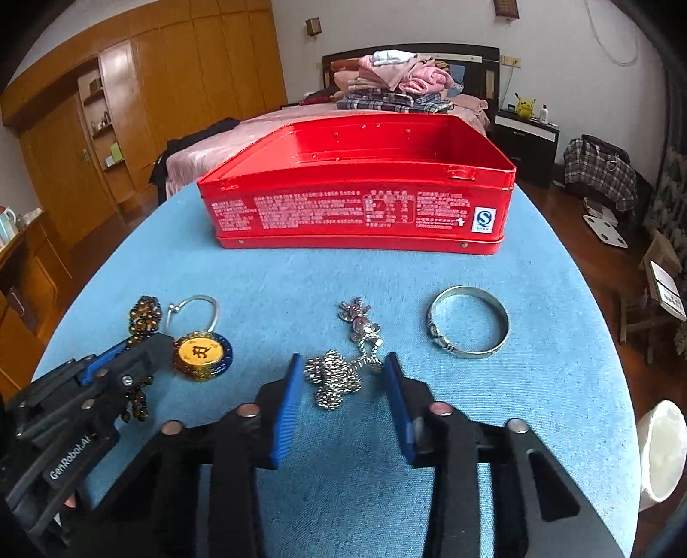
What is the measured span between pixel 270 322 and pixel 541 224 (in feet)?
0.84

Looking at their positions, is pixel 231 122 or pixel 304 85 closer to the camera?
pixel 231 122

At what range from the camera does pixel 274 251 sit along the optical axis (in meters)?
0.21

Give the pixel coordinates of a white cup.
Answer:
(661, 455)

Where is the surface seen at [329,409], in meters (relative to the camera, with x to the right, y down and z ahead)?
(-0.007, 0.053, 0.111)

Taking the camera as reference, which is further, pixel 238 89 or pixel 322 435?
pixel 238 89

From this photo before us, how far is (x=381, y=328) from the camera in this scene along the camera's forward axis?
0.14 metres

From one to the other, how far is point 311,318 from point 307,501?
101 millimetres

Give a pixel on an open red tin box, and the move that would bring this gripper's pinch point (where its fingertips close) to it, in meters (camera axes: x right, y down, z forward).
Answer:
(356, 214), offset (0.008, -0.089, 0.044)

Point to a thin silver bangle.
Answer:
[200, 312]

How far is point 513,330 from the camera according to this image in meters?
0.13

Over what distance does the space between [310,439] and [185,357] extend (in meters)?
0.08

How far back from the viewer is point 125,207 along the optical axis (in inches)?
82.17

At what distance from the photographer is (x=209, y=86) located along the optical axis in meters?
2.06

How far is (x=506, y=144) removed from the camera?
1347 mm

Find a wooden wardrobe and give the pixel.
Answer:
(172,85)

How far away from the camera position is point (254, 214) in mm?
188

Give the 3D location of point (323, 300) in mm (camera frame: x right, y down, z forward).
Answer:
(-12, 5, 163)

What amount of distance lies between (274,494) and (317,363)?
2.62 inches

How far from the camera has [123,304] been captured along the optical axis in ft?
0.62

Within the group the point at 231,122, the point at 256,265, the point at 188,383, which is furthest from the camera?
the point at 231,122

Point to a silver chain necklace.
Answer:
(338,377)

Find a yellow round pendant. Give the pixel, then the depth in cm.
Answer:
(202, 353), 12.5 cm
